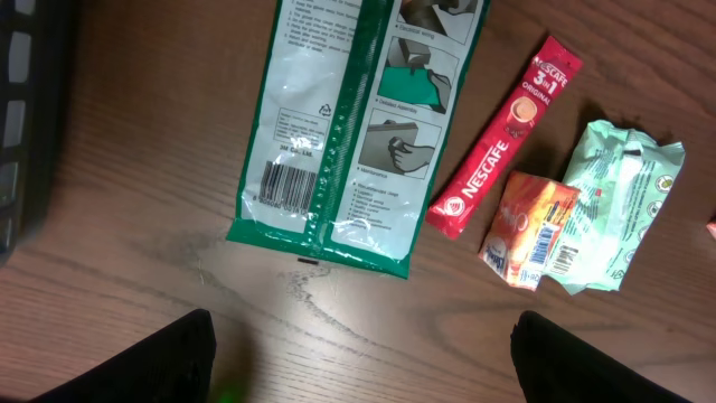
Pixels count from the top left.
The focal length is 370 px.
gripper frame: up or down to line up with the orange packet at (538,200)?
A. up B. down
B
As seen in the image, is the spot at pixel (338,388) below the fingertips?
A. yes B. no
A
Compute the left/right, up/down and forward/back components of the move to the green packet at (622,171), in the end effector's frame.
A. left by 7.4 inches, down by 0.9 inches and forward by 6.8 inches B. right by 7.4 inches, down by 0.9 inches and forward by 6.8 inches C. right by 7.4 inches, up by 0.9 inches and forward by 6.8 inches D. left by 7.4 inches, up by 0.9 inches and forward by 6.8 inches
B
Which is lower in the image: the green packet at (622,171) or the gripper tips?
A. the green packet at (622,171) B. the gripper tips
B
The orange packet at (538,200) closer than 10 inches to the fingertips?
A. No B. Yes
B
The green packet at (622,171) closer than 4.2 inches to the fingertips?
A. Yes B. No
B
